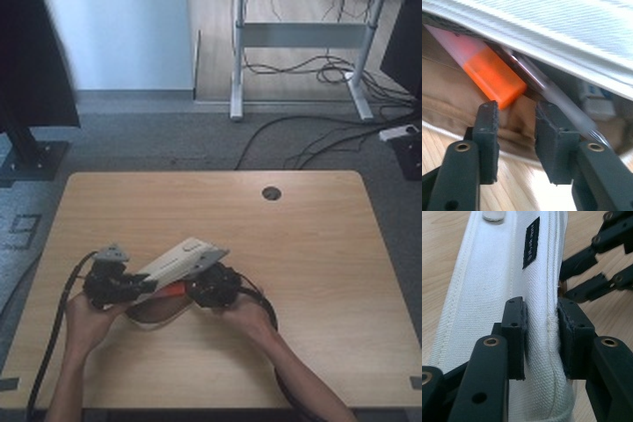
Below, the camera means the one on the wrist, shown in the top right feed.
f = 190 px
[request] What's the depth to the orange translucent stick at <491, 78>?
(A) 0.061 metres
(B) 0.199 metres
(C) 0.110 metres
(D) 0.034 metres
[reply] (C)
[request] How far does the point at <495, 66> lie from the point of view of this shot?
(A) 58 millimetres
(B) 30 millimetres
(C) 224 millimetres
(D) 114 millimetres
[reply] (D)
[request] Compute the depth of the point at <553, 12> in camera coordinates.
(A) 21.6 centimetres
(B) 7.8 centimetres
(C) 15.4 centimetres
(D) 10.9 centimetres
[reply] (B)
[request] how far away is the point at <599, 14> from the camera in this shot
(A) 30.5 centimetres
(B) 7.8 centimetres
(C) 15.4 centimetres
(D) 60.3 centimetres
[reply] (B)
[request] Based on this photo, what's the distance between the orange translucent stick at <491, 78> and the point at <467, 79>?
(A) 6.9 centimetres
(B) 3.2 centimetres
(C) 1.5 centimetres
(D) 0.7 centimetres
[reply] (B)
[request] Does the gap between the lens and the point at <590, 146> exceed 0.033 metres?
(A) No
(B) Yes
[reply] (B)
